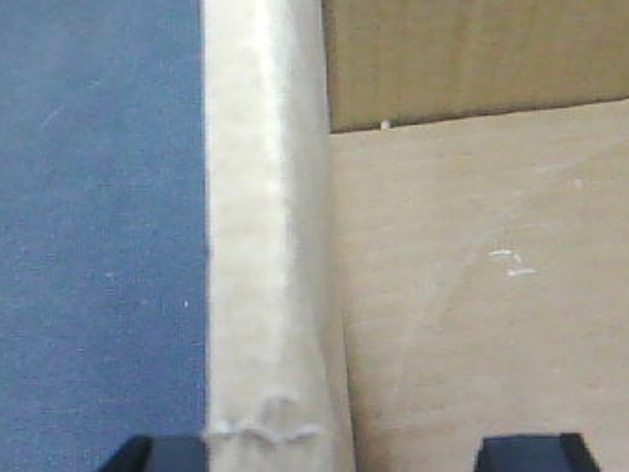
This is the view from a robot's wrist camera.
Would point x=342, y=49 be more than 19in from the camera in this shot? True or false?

false

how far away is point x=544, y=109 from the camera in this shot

330mm

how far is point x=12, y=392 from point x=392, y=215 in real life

297mm

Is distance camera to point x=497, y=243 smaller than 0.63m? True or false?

true

